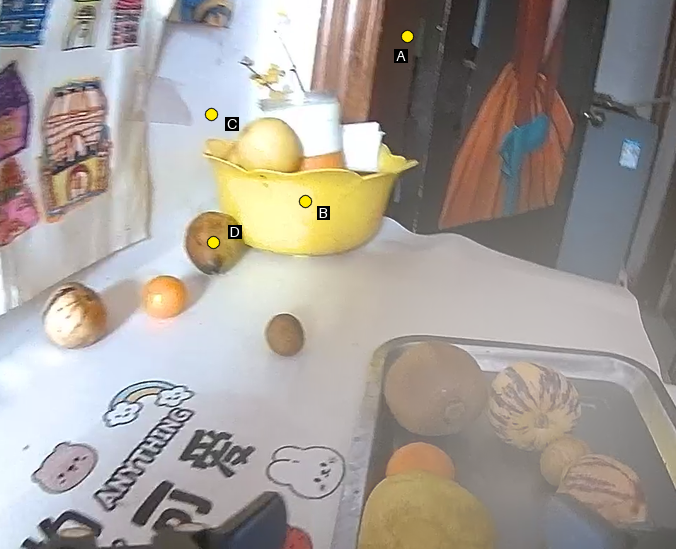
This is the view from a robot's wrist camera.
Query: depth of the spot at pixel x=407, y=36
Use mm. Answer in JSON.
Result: {"value_mm": 692}
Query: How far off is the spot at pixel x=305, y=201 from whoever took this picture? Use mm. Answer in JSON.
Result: {"value_mm": 468}
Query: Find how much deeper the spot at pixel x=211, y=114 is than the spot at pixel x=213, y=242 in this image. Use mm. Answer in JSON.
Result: {"value_mm": 83}
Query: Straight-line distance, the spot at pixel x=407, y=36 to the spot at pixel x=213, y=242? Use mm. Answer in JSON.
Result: {"value_mm": 435}
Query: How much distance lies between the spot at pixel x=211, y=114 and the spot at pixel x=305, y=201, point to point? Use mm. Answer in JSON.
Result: {"value_mm": 175}
